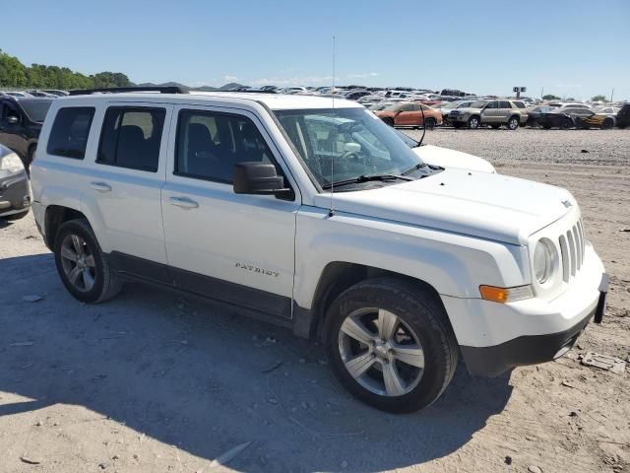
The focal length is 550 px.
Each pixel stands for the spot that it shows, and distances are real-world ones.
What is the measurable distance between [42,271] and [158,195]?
106 inches

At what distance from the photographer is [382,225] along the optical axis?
10.7 feet

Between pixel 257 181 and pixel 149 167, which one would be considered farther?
pixel 149 167

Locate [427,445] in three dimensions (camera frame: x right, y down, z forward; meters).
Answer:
(0.65, 1.21, 3.17)

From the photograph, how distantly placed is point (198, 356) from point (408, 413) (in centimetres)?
168

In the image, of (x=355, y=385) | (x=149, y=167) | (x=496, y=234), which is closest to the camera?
(x=496, y=234)

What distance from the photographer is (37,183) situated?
530 centimetres

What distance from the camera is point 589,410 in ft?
11.4

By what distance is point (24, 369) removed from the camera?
4.03 metres

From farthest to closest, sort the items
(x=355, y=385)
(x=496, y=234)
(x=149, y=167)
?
(x=149, y=167) > (x=355, y=385) > (x=496, y=234)

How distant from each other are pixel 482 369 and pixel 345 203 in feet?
4.18

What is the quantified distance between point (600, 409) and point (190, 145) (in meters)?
3.38

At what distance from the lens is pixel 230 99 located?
13.3ft

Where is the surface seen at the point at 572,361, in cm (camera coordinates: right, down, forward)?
(192, 93, 407)

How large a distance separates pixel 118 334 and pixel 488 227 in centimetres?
316

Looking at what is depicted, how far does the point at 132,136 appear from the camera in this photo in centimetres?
458

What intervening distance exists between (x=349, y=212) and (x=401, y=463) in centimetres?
149

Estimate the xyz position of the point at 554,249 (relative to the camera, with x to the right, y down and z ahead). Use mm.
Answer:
(1395, 77, 3180)

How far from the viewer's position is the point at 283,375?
392cm

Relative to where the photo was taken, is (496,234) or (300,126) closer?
(496,234)

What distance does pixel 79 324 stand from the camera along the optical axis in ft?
15.6

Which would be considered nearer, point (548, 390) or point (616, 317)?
point (548, 390)

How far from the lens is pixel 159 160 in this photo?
4.30 meters
